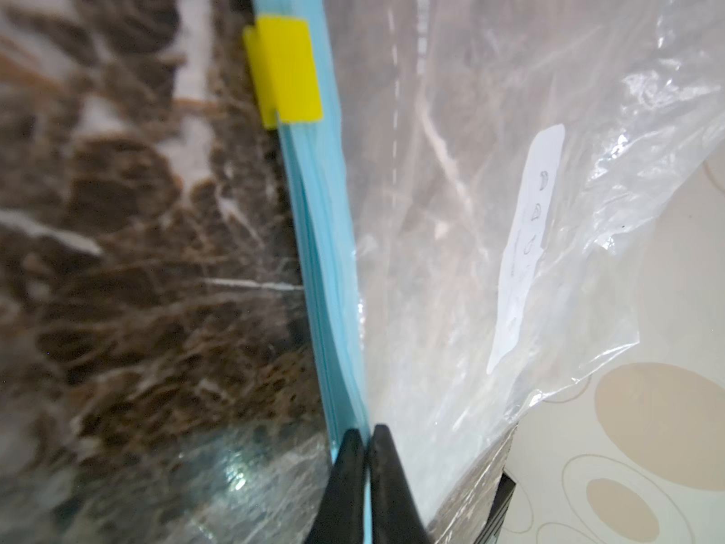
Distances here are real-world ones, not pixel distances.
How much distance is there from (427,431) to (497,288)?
7.6cm

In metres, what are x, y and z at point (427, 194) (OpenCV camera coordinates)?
(0.021, -0.023, 0.095)

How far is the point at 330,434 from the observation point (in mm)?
94

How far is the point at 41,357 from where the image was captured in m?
0.049

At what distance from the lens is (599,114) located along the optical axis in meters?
0.149

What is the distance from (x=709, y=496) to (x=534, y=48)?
0.365m

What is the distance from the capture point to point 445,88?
85 mm

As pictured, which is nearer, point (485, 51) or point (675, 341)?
point (485, 51)

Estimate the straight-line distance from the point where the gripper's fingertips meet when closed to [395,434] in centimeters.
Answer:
4.2

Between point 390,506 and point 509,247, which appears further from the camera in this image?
point 509,247

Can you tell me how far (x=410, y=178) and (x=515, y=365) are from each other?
173 mm

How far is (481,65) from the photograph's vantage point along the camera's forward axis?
92mm

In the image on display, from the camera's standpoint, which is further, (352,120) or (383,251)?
(383,251)

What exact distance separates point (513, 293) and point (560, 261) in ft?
0.176

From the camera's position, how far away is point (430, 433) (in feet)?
0.520

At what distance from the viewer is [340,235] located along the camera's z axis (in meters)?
0.076

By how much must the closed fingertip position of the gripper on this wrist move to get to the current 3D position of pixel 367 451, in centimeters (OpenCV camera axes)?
(-0.1, -0.5, -1.3)

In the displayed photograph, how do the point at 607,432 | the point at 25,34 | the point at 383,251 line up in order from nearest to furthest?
the point at 25,34 < the point at 383,251 < the point at 607,432

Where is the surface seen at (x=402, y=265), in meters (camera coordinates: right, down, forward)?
(0.013, -0.002, 0.099)

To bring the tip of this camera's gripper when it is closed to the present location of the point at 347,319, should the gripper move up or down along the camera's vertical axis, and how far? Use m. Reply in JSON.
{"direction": "up", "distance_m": 0.038}

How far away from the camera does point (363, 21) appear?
64mm

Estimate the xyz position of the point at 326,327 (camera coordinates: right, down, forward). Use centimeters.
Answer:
(-0.9, 1.4, 8.1)

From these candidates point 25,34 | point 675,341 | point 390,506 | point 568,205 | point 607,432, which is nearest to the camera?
point 25,34

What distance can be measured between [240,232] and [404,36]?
57mm

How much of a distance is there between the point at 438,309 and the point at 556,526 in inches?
16.37

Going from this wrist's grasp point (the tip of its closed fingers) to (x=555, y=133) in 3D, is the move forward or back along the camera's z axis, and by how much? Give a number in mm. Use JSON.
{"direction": "forward", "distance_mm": 38}

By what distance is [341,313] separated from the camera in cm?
8.3
